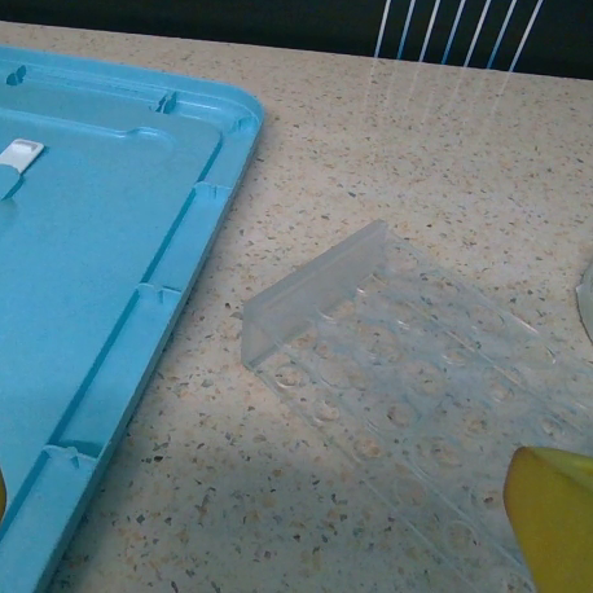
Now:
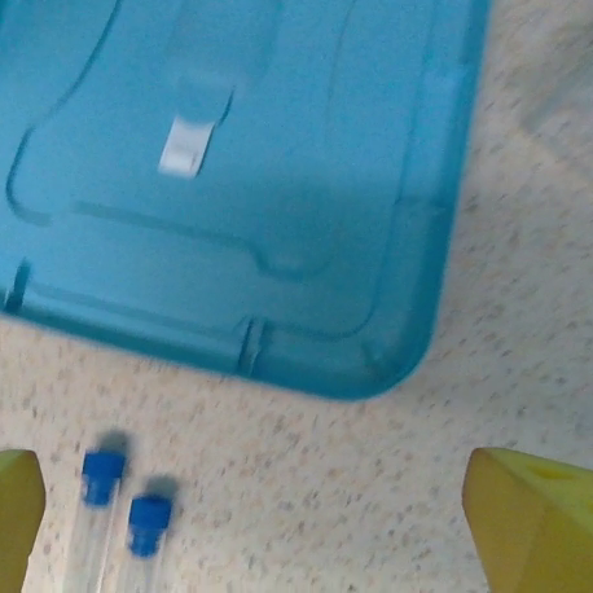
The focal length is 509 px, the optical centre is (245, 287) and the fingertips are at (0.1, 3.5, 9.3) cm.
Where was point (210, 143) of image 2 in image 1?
out of view
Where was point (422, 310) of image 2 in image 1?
out of view
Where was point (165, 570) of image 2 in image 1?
out of view
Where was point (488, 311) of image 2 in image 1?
out of view
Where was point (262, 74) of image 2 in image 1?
out of view
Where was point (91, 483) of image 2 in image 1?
out of view
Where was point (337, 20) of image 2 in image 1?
[64, 240]
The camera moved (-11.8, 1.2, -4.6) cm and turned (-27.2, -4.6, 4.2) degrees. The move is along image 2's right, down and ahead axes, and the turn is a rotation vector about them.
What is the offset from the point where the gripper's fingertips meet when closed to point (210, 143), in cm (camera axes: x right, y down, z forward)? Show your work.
Same point in image 1: out of view, so can't triangulate
Estimated depth ≈ 23.8 cm
Right of the camera = (x - centre x) · depth / focal length = (210 - 245) · 23.8 / 509 = -1.6 cm
Down from the camera = (y - centre y) · depth / focal length = (143 - 287) · 23.8 / 509 = -6.7 cm
Offset = (right, down, depth) - fingertips = (-1.6, -6.7, 23.8) - (0.1, 3.5, 9.3) = (-1.7, -10.2, 14.5) cm
Between the fingers? no
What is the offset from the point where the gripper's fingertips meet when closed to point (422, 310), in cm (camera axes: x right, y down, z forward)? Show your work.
Same point in image 1: out of view, so can't triangulate
Estimated depth ≈ 21.0 cm
Right of the camera = (x - centre x) · depth / focal length = (422 - 245) · 21.0 / 509 = 7.3 cm
Down from the camera = (y - centre y) · depth / focal length = (310 - 287) · 21.0 / 509 = 0.9 cm
Offset = (right, down, depth) - fingertips = (7.3, 0.9, 21.0) - (0.1, 3.5, 9.3) = (7.2, -2.6, 11.7) cm
Between the fingers? no
